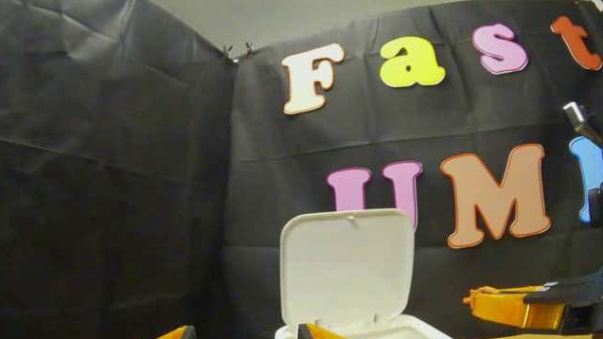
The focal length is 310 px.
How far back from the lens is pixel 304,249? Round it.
Pixel 304,249 is at a depth of 0.41 m.

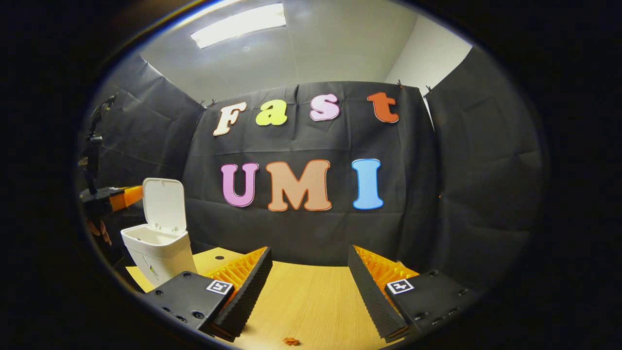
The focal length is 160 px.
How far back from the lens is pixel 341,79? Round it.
Pixel 341,79 is at a depth of 1.83 m.

